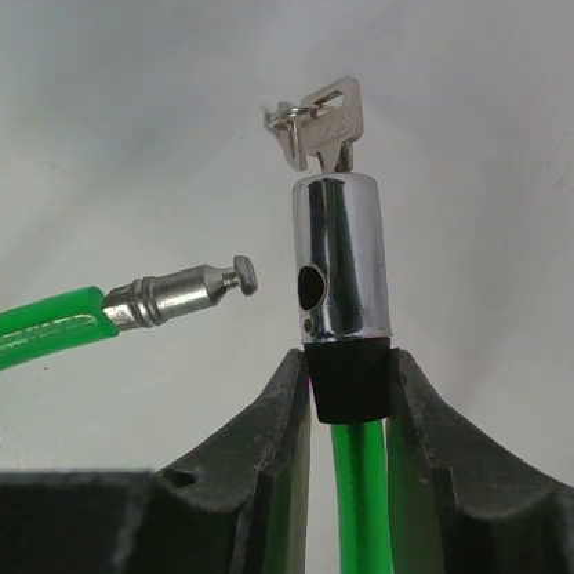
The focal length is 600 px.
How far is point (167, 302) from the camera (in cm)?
13.3
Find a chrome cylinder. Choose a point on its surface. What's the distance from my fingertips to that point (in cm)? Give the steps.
Where the fingertips would meet: at (351, 361), depth: about 14.9 cm
Chrome cylinder: at (342, 300), depth: about 13.7 cm
Ahead = object depth - fingertip depth = 13.7 - 14.9 = -1.2 cm
Right of the fingertips: about -0.2 cm
Down from the fingertips: about -1.5 cm
Straight-line distance = sqrt(ahead^2 + right^2 + down^2) = sqrt((-1.2)^2 + (-0.2)^2 + (-1.5)^2) = 1.9 cm
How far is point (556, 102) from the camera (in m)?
0.277
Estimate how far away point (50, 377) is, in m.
0.228
